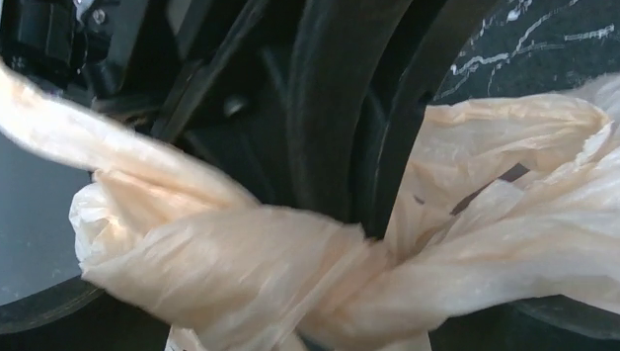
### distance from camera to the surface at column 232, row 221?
~3.5 inches

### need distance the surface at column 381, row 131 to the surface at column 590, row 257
~2.2 inches

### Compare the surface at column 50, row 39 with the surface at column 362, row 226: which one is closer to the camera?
the surface at column 362, row 226

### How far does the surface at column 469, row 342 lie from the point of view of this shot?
~3.9 inches

